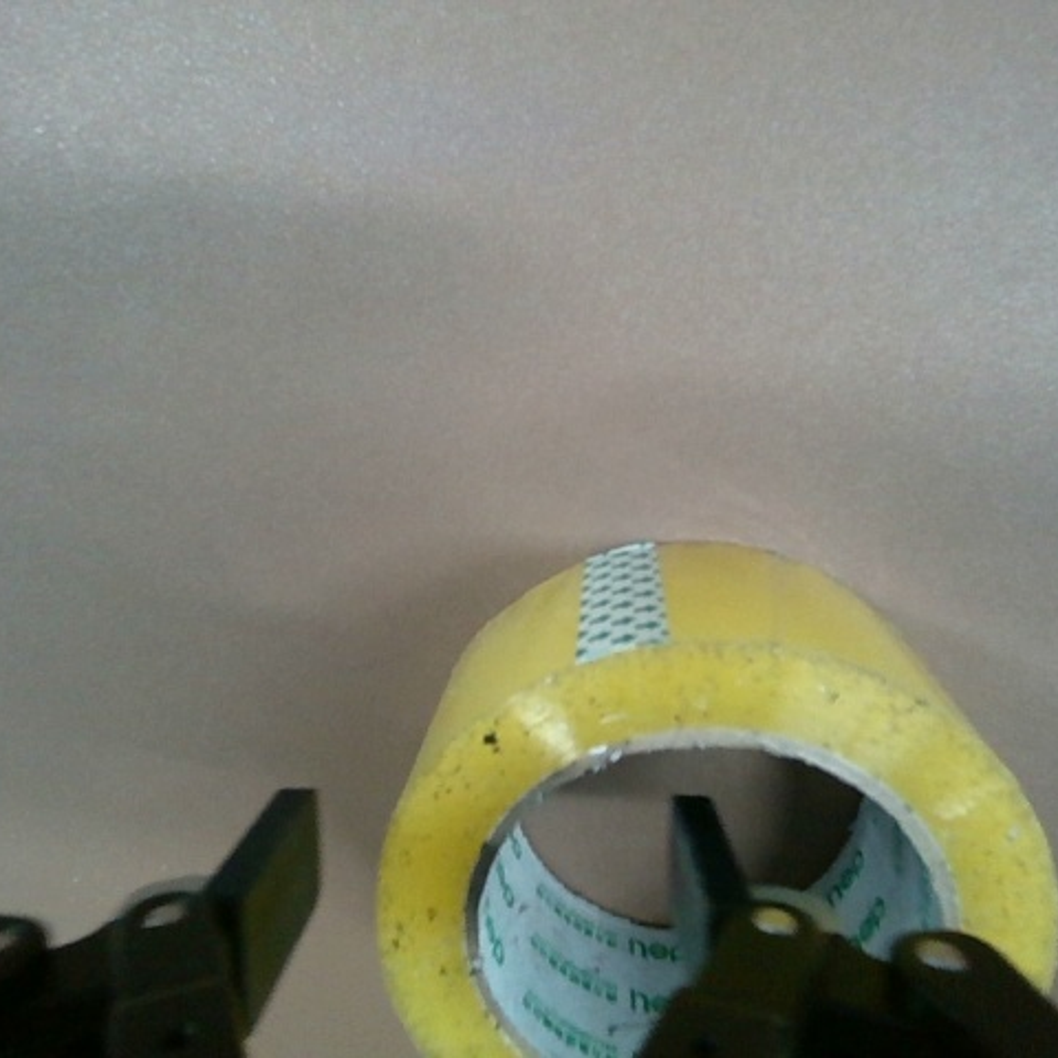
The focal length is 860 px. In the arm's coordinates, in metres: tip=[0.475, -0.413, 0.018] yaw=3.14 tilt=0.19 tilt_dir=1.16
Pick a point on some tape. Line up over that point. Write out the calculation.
Tape: at (699, 649)
Spot straight below the gripper: (493, 861)
Error right in the image ≈ 0.036 m
Error up in the image ≈ 0.055 m
Image right, in the arm's axes = (cos(yaw), sin(yaw)) = (cos(3.14), sin(3.14)) = (-1.000, 0.002)
Image up, in the arm's axes = (-sin(yaw), cos(yaw)) = (-0.002, -1.000)
Move = error right × image right + error up × image up = 0.036 × (-1.000, 0.002) + 0.055 × (-0.002, -1.000) = (-0.036, -0.055) m
Goal = tip + move = (0.475, -0.413) + (-0.036, -0.055) = (0.439, -0.468) m
Distance to move = √((-0.036)² + (-0.055)²) = 0.066 m
Lined up already (within 0.02 m)? 0.066 ≥ 0.02, so no
